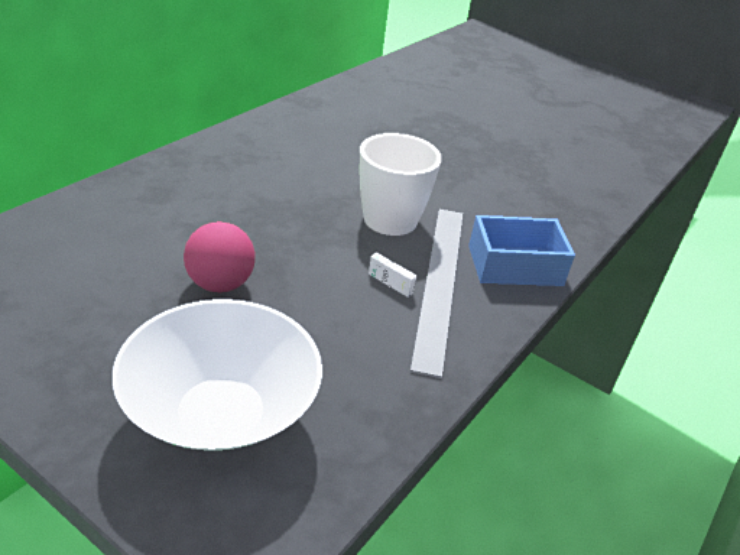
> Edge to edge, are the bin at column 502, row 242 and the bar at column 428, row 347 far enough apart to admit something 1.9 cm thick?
No.
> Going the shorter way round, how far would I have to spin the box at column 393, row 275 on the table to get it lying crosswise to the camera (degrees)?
Approximately 39 deg.
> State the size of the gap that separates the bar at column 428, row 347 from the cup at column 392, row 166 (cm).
Approximately 2.1 cm.
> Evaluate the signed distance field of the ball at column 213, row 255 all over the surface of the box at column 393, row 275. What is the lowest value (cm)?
Approximately 11.7 cm.
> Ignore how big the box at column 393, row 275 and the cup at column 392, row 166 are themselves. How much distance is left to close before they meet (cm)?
Approximately 6.3 cm.
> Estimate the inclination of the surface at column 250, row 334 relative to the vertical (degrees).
Approximately 40 deg.
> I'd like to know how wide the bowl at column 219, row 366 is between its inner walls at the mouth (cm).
Approximately 14.8 cm.
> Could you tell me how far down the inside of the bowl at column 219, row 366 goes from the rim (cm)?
Approximately 4.9 cm.
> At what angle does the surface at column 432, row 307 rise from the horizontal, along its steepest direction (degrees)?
Approximately 0 deg.
